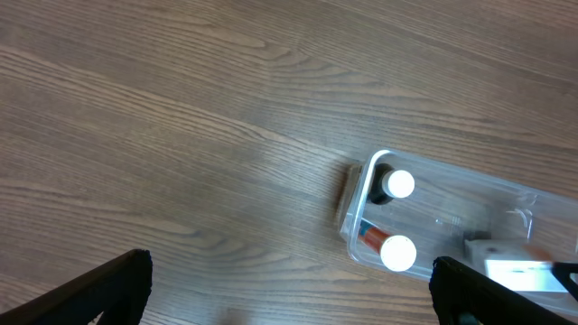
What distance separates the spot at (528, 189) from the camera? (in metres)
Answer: approx. 0.446 m
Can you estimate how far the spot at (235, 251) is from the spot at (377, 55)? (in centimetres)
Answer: approx. 35.2 cm
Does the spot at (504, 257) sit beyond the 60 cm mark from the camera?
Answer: no
